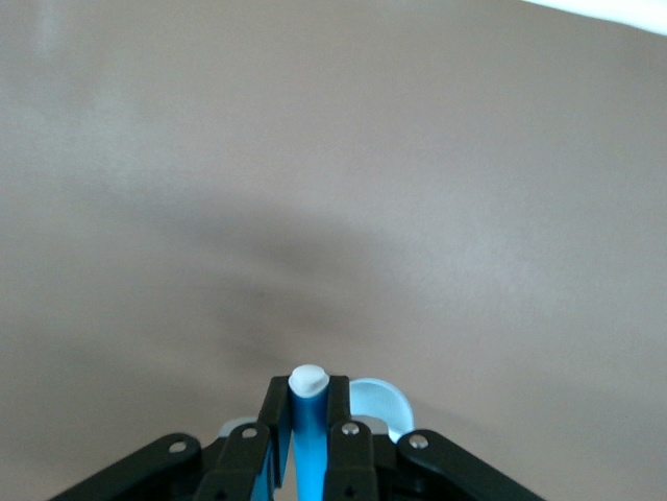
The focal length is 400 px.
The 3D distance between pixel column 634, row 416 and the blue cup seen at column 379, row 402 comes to 8.6in.
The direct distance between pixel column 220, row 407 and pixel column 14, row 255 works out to 10.0in.
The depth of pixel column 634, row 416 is 13.3in.
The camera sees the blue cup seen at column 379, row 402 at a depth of 12.8in.
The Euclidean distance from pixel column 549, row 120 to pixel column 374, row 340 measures 9.6in.
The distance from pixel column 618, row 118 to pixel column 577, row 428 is 10.5in.
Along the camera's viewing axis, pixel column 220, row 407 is 14.8in out.
